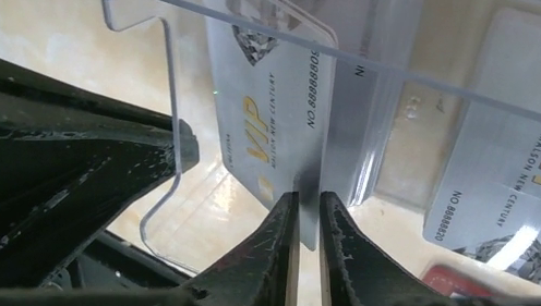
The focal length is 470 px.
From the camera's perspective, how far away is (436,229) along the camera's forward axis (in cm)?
16.3

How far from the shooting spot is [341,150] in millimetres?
144

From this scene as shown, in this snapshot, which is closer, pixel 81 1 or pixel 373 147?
pixel 373 147

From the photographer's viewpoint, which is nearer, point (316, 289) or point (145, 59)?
point (316, 289)

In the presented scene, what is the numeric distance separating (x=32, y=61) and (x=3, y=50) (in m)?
0.018

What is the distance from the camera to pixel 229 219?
242 millimetres

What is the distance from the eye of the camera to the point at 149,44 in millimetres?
199

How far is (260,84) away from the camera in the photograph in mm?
126

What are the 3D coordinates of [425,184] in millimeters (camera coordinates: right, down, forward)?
(58, 12, 172)

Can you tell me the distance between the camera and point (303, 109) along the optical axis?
0.123m

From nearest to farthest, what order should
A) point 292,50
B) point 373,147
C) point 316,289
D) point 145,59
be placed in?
point 316,289 < point 292,50 < point 373,147 < point 145,59

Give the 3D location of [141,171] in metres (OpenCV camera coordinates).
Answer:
(-0.041, 0.006, 0.159)

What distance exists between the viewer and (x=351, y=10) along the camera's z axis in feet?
0.415

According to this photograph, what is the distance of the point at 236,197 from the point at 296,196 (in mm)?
98

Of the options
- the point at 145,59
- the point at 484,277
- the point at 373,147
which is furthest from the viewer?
the point at 145,59

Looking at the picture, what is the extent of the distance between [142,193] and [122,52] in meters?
0.074

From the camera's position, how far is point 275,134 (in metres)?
0.135

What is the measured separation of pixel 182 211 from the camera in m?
0.257

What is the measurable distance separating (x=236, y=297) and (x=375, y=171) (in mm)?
112

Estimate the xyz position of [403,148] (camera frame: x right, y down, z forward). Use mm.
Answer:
(48, -2, 167)

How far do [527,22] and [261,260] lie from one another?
0.094m

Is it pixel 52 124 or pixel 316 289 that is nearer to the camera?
pixel 316 289

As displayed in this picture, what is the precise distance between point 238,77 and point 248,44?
1.2 centimetres
